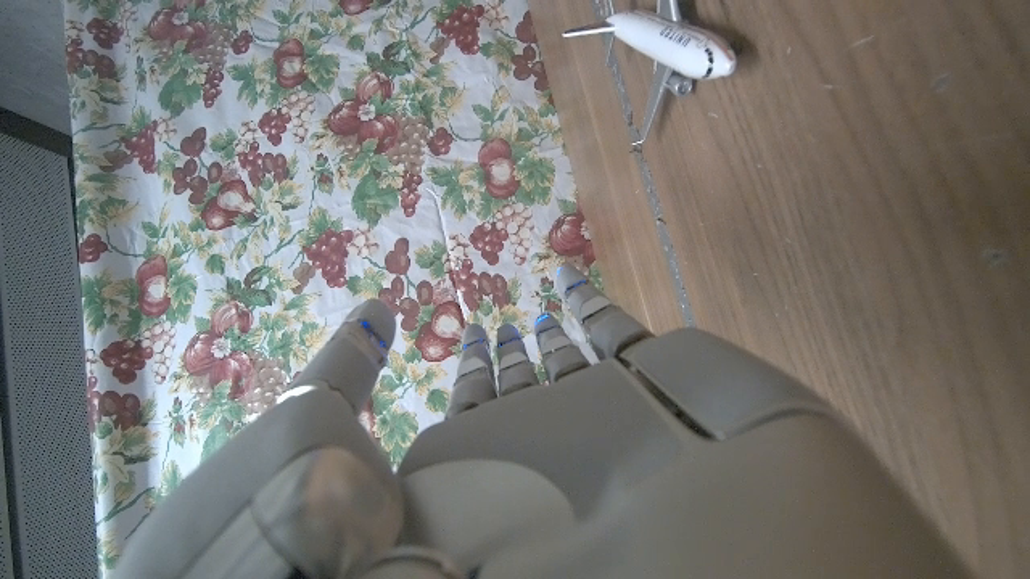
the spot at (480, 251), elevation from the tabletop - 17.0 cm
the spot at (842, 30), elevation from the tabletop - 0.0 cm
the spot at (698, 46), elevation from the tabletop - 1.9 cm
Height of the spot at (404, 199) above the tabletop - 27.1 cm
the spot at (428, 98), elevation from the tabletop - 19.9 cm
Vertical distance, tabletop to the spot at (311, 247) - 43.3 cm
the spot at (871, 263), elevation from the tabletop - 0.0 cm
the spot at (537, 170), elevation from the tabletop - 5.4 cm
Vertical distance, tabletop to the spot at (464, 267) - 20.0 cm
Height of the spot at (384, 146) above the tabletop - 28.8 cm
